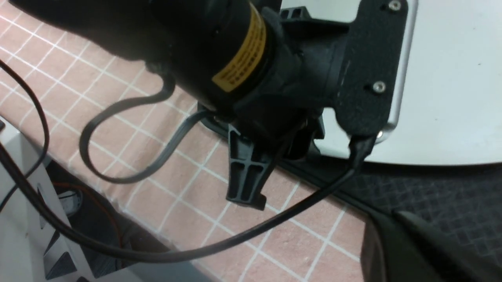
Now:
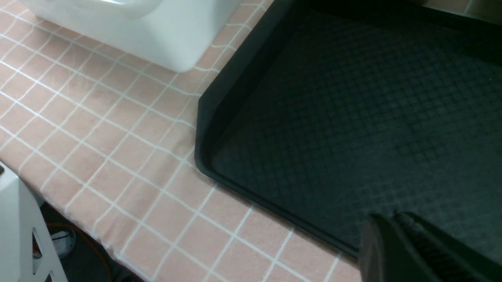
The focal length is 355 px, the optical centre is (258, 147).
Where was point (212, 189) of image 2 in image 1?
[217, 144]
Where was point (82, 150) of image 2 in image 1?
[82, 104]
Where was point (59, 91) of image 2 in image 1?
[57, 44]
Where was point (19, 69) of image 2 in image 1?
[14, 21]
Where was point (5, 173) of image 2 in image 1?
[6, 128]
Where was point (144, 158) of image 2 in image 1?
[146, 112]
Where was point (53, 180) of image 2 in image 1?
[55, 134]
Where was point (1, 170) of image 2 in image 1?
[2, 125]
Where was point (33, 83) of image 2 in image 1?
[29, 35]
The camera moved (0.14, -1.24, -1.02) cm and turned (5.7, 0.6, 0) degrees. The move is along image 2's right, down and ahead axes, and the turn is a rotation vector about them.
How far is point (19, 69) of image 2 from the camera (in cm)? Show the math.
Match in image 1: (14, 21)
Lens distortion: small
With the camera's turn undone = (14, 21) rotated by (-5.7, -0.6, 0) degrees = (16, 59)
Parallax in y = 59 − 69 = -10 px
Pixels from centre = 59 − 147 = -88 px
Depth = (focal length × move down − pixels from centre × move ahead) / parallax = (355 × (-1.24) − (-88) × (-1.02)) / (-10) = (-440.2 − 89.76) / (-10) = -529.96 / (-10) = 53.0 cm
